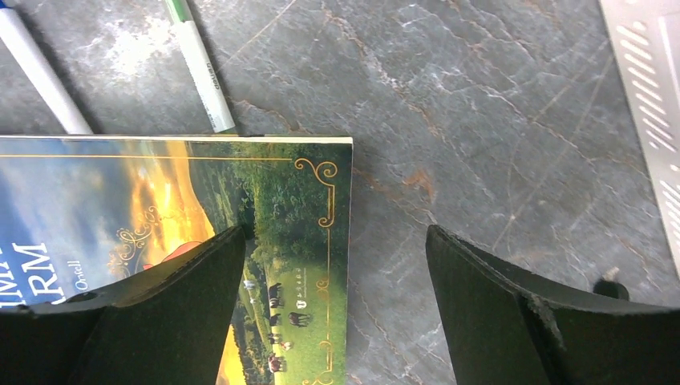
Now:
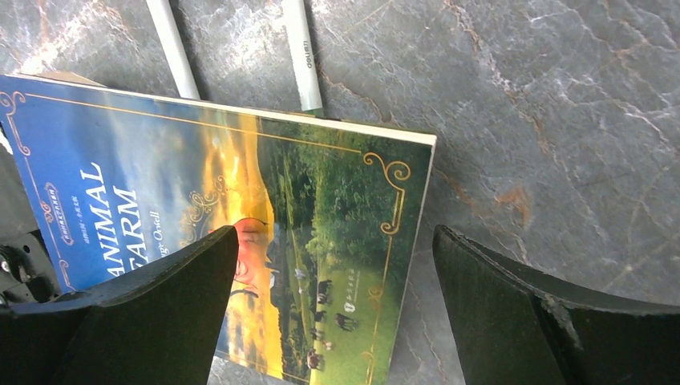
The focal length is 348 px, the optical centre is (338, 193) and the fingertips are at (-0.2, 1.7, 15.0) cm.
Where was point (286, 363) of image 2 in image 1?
[248, 375]
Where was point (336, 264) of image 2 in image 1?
[283, 266]
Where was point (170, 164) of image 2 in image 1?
[88, 205]
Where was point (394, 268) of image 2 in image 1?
[336, 257]
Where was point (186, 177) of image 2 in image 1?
[110, 216]
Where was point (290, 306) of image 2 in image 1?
[244, 319]
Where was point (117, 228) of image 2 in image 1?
[24, 289]
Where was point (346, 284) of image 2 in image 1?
[295, 283]
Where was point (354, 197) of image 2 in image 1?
[290, 201]
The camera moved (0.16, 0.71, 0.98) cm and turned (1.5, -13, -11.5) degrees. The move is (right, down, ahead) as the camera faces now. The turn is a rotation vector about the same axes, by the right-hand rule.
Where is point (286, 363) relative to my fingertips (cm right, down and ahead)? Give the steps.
Match in image 1: (248, 375)
Lens distortion: small
With the camera's turn undone = (248, 375) rotated by (-1.5, 13, 11.5) degrees = (294, 365)
Parallax in x = 294 − 286 = 8 px, too small to triangulate
Depth ≈ 18.2 cm
Right of the camera = (x − centre x) × depth / focal length = (286 − 338) × 18.2 / 348 = -2.7 cm
Down from the camera = (y − centre y) × depth / focal length = (363 − 193) × 18.2 / 348 = 8.9 cm
From the fingertips = (right, down, depth) − fingertips = (-2.7, 8.9, 18.2) − (-0.2, 1.7, 15.0) = (-2.5, 7.2, 3.2) cm
Would the fingertips close on that exact spot? no
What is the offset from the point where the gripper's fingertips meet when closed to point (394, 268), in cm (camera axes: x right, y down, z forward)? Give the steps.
Match in image 1: (336, 257)
Lens distortion: small
With the camera's turn undone = (336, 257) rotated by (-1.5, 13, 11.5) degrees = (402, 274)
Parallax in x = 402 − 394 = 8 px, too small to triangulate
Depth ≈ 13.9 cm
Right of the camera = (x − centre x) × depth / focal length = (394 − 338) × 13.9 / 348 = 2.2 cm
Down from the camera = (y − centre y) × depth / focal length = (268 − 193) × 13.9 / 348 = 3.0 cm
From the fingertips = (right, down, depth) − fingertips = (2.2, 3.0, 13.9) − (-0.2, 1.7, 15.0) = (2.4, 1.3, -1.1) cm
Would the fingertips close on that exact spot? maybe
